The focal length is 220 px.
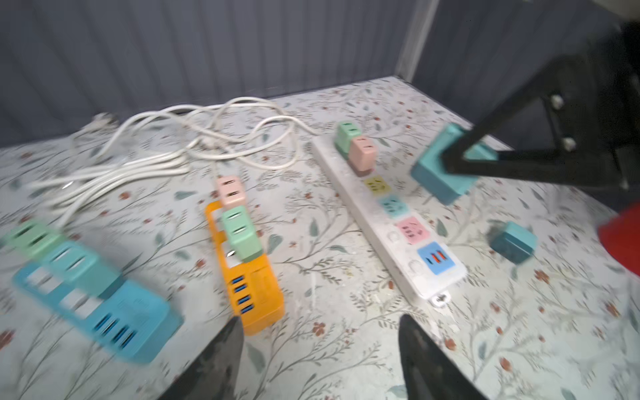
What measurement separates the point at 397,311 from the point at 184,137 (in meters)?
0.447

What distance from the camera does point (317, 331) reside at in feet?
0.793

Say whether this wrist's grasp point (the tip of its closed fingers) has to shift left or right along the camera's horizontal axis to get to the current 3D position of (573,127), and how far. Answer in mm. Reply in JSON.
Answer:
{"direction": "right", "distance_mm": 131}

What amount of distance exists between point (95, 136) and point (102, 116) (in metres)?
0.051

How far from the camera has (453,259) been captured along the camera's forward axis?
0.278 meters

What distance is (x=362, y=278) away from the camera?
0.283 metres

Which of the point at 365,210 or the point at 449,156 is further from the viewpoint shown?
the point at 365,210

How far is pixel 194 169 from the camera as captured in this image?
0.378 meters

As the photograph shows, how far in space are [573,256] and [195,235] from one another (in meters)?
0.544

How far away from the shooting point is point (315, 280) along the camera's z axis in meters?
0.277

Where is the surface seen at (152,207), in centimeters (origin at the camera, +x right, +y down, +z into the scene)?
(-24.1, 1.1, 32.3)

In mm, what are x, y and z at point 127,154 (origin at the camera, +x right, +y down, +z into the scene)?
(-331, -73, 386)

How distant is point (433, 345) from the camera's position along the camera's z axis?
0.075 m

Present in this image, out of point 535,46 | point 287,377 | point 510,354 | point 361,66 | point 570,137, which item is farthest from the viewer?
point 361,66

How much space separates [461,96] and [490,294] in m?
0.557

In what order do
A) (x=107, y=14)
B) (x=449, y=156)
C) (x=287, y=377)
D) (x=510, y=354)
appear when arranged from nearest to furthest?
(x=449, y=156) < (x=287, y=377) < (x=510, y=354) < (x=107, y=14)

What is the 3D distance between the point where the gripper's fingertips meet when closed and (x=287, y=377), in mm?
164

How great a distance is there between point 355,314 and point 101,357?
9.86 inches

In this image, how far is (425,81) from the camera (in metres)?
0.720

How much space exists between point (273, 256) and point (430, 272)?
192 mm

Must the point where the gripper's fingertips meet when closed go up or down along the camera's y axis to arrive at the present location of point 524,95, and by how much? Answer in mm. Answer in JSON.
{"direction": "up", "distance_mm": 103}

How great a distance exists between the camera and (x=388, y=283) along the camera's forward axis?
0.282 m

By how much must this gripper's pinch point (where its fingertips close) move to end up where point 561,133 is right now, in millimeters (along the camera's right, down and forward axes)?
(139, -87, 35)

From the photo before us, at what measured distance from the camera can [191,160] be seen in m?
0.391

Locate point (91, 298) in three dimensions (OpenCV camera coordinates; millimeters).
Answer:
(-218, 88, 213)

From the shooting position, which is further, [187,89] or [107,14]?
[187,89]

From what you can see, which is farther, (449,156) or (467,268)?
(467,268)
